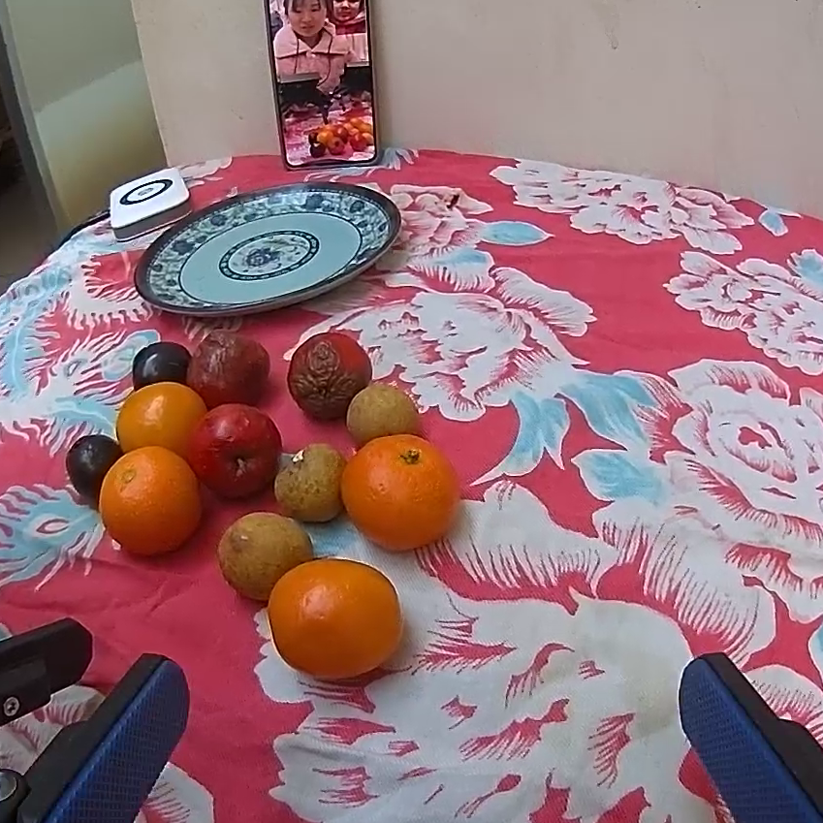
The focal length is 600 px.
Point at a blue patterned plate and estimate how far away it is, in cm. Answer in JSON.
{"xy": [266, 248], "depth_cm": 30.9}
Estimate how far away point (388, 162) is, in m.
0.394
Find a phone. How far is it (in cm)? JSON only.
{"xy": [314, 8], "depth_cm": 30.8}
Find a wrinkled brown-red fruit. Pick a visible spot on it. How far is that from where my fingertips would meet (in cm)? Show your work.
Where the fingertips would meet: pixel (442, 651), depth: about 12.9 cm
Wrinkled brown-red fruit: pixel (330, 366), depth: about 19.9 cm
Forward = object depth - fingertip depth = 19.9 - 12.9 = 7.0 cm
Right of the fingertips: about -3.8 cm
Down from the fingertips: about -7.8 cm
Distance = sqrt(forward^2 + right^2 + down^2) = sqrt(7.0^2 + (-3.8)^2 + (-7.8)^2) = 11.1 cm
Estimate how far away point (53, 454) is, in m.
0.217
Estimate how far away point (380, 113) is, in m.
0.381
